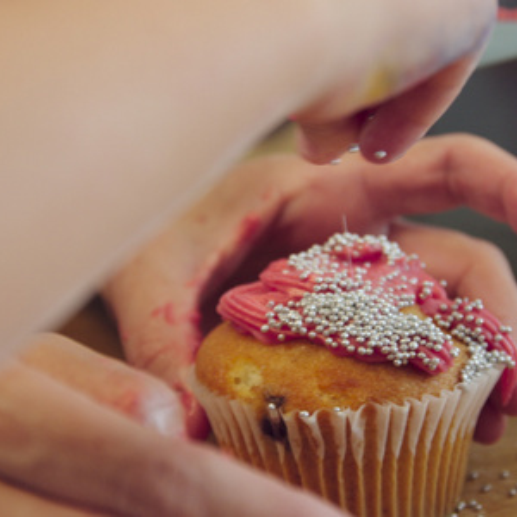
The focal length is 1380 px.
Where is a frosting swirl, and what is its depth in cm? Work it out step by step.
Location: (369, 309)
Edges: (228, 292), (510, 340)
Size in the image = √((510 - 228)² + (340 - 292)²) = 286 px
Real size ≈ 6.2 cm
Depth = focal length · real size / size in the image = 1380 · 6.2 / 286 = 29.9 cm
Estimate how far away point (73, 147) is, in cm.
19.0
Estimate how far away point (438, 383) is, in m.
0.30
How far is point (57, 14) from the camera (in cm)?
19.6
